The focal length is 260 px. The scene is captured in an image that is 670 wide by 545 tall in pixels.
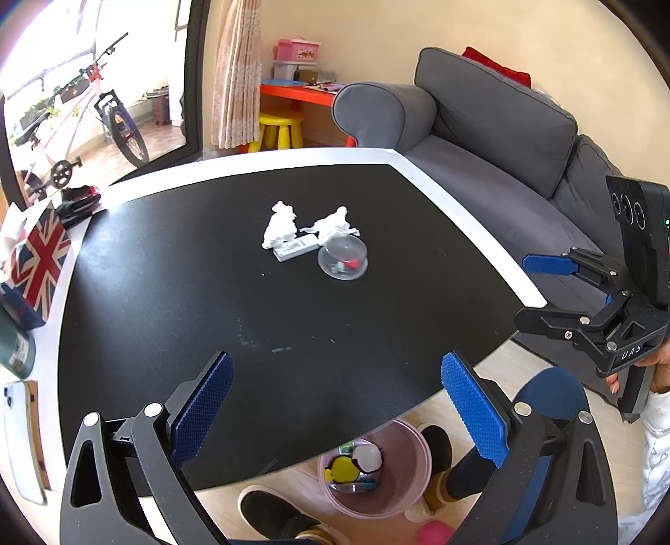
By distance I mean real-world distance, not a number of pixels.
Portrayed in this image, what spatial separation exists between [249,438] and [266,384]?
0.052 m

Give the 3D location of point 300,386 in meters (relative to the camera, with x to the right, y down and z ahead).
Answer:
(-0.034, 0.090, 0.214)

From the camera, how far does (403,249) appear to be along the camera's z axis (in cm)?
35.6

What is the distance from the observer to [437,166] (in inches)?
25.73

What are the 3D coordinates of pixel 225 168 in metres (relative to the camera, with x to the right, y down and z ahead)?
(-0.215, -0.221, 0.423)

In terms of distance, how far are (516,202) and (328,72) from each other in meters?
1.327

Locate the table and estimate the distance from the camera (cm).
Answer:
(461,218), 45.8 cm

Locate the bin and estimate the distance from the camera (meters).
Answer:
[402,499], 0.353 meters

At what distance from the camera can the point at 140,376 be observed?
0.590 feet

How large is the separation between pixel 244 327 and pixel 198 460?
0.447ft

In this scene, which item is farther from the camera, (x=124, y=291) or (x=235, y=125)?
(x=235, y=125)

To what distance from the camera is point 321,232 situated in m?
0.316

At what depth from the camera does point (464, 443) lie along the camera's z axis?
0.588 metres

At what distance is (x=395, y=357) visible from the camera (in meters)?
0.248

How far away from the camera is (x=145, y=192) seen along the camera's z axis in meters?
0.348

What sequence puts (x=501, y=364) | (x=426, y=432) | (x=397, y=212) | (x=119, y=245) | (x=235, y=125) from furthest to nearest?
(x=235, y=125) > (x=501, y=364) > (x=426, y=432) > (x=397, y=212) > (x=119, y=245)

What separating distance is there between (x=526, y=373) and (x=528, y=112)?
3.506 ft

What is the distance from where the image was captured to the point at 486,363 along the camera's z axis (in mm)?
779

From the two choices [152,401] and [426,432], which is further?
[426,432]
